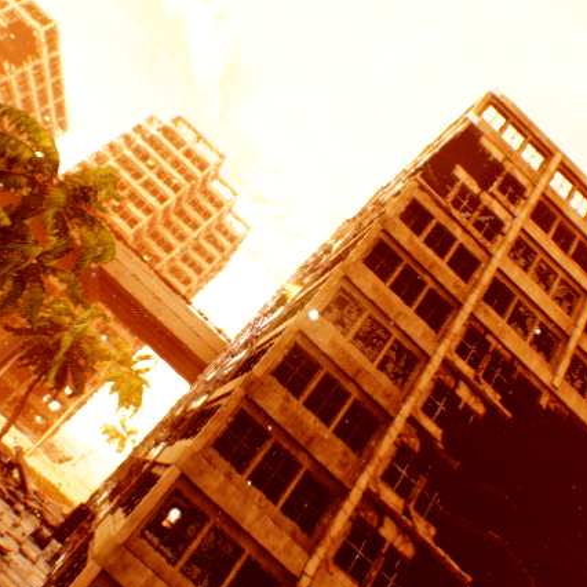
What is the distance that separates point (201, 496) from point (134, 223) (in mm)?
59115

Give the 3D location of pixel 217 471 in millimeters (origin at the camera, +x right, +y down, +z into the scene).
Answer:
(-2295, 5298, 12809)

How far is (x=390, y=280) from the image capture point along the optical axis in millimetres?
17838

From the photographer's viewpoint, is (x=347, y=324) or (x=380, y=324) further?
(x=347, y=324)

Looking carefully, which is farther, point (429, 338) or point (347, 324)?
point (347, 324)

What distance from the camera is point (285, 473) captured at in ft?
63.5

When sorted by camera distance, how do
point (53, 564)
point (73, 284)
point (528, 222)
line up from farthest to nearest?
point (528, 222)
point (53, 564)
point (73, 284)

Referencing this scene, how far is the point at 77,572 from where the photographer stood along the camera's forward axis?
12139mm

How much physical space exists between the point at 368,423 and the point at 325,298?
5.67 m

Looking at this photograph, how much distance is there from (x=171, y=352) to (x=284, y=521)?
119 ft

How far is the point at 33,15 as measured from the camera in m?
66.4

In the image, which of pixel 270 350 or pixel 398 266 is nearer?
pixel 270 350

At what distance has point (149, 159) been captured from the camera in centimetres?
6775

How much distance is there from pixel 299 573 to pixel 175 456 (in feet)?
16.5

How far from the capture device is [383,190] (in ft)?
97.6

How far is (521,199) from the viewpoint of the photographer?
2257 cm

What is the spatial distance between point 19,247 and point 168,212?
191 feet

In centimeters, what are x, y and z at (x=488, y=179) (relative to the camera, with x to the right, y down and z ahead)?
(1040, -610, 2474)

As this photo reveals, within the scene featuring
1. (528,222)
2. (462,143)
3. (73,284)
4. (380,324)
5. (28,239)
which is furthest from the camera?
(462,143)

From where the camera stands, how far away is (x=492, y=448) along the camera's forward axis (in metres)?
25.3

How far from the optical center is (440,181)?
26475 millimetres

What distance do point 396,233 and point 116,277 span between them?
3101 centimetres

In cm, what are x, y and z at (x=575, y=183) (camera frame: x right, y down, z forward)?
(1493, -582, 2484)
